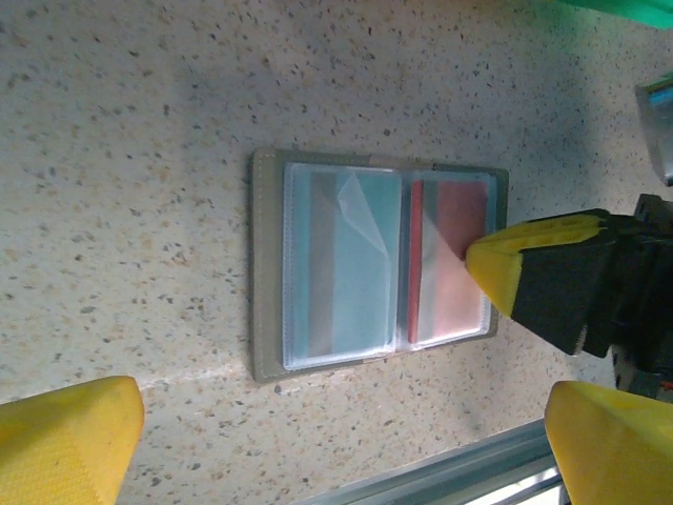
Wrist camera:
Operator: Which way, right or left, should you tell someone standing behind the camera and facing the same way to turn so the red card at (459, 237) is straight ahead? Return JSON.
Robot: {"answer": "right"}
Operator: Scanning the image from left to right, would you reach the red card at (459, 237) after or before the gripper? Return JSON.
Robot: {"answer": "after"}
